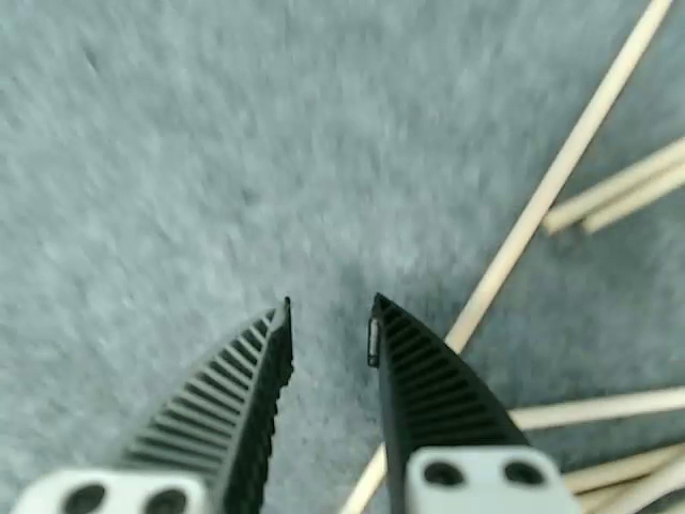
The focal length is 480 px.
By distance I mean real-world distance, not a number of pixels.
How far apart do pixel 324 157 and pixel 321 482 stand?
10.3 cm

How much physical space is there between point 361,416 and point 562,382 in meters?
0.063

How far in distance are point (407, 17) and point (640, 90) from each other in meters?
0.074

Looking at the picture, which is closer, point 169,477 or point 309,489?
point 169,477

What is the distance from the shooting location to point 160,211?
15.4 centimetres

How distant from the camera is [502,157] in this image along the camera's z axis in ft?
0.489

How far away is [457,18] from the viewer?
148 millimetres

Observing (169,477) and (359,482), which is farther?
(359,482)

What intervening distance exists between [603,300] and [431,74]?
0.087m

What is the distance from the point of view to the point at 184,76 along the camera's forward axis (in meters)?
0.152

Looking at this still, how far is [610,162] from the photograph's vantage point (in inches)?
5.82

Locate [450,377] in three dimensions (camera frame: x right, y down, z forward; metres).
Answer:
(0.022, 0.024, 0.098)

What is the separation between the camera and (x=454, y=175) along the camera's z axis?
150 mm

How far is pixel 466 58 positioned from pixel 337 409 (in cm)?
11.6

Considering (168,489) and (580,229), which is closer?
(168,489)

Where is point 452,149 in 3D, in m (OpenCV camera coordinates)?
(0.035, -0.033, 0.149)

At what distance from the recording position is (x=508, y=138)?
14.9cm

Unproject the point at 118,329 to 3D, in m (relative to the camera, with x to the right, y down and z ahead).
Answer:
(-0.071, 0.023, 0.156)

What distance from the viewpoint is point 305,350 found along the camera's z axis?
0.154 metres

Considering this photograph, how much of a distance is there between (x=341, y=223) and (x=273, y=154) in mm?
30

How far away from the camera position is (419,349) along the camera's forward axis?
0.106m
